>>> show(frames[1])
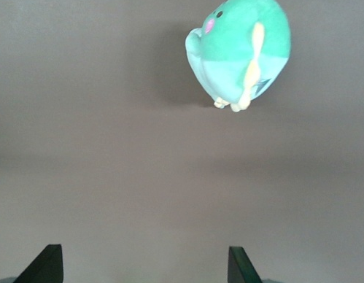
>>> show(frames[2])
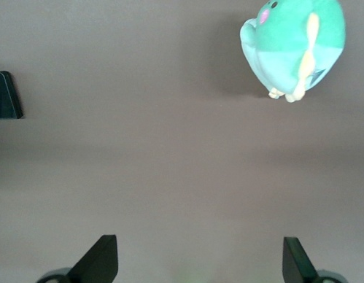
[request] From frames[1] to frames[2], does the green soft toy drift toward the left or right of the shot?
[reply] Right.
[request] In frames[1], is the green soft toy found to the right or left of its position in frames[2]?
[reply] Left.
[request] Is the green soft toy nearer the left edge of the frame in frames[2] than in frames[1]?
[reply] No.
